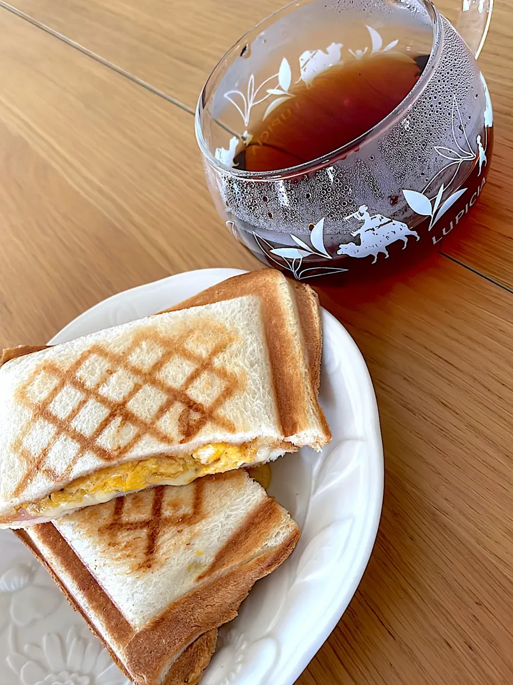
Input: What's the z-distance of the bread crust at (x=280, y=340) from the camera? Use a full sentence.
Output: The z-distance from the camera to the bread crust at (x=280, y=340) is 296 millimetres.
Input: how far away is the spot at (x=201, y=457) from the camera in this shot
Use a full sentence.
Output: The spot at (x=201, y=457) appears at a camera distance of 284 millimetres.
Input: For this image, is the spot at (x=483, y=367) less than 350 millimetres away from the camera? (Y/N)
Output: Y
Input: What depth would a depth sensor at the camera report for the spot at (x=196, y=236)? Use a full sentence.
Output: The picture puts the spot at (x=196, y=236) at a depth of 356 millimetres.
Input: How far away does the spot at (x=284, y=212) sit from the point where this was shot? Use a full sentence.
Output: The depth of the spot at (x=284, y=212) is 270 millimetres.
